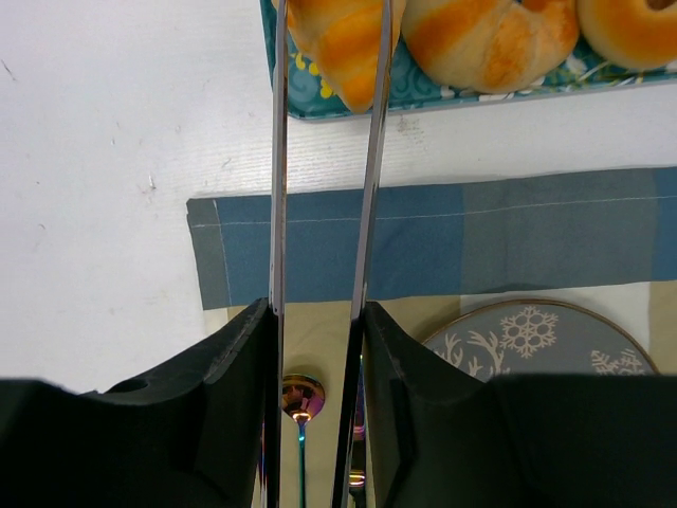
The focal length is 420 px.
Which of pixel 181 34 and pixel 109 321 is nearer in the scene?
pixel 181 34

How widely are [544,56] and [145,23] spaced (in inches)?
10.48

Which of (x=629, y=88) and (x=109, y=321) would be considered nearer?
(x=629, y=88)

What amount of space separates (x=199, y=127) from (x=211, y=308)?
0.13 meters

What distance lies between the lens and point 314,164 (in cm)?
29.8

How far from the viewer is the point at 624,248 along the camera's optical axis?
29.2cm

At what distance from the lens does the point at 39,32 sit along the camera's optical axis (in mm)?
293

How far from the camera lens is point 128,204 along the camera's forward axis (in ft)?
1.02

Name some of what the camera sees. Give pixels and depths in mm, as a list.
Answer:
- teal patterned tray (454, 96): 282 mm

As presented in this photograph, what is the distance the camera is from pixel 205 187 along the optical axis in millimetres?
305

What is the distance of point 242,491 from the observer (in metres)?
0.10

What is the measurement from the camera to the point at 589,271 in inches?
11.66

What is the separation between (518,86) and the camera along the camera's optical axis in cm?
25.6

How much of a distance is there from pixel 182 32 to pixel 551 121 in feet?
0.87

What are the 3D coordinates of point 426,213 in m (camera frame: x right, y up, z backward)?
(0.065, 0.033, -0.292)

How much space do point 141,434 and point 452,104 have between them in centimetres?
27.7

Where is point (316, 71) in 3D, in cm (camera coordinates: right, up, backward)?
(-1.2, 13.0, -28.4)

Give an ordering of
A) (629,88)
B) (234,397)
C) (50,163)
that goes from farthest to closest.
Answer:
1. (50,163)
2. (629,88)
3. (234,397)
